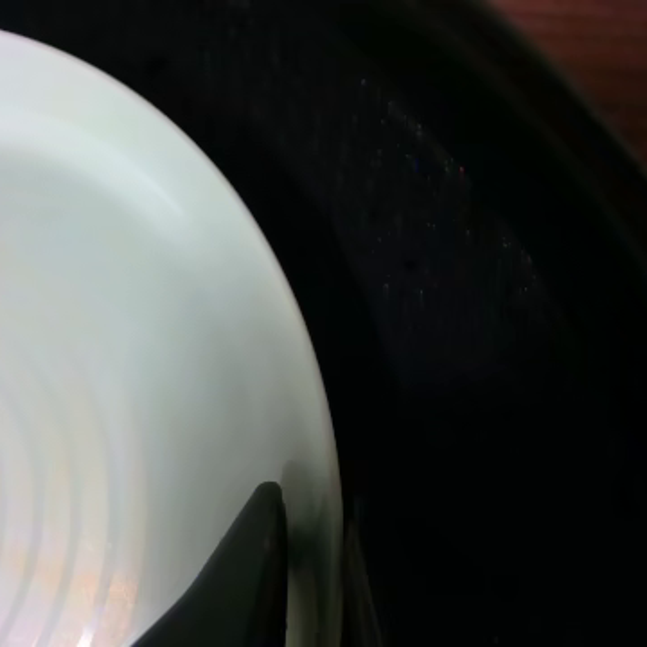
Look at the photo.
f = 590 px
How far is it, along the gripper's heading, from the fingertips to the plate @ (29, 387)?
2.0 cm
Compute the up-down displacement of the plate @ (29, 387) from the gripper's pointing axis in the gripper's frame.
1.6 cm up
can u tell if the plate @ (29, 387) is left or right of gripper
left
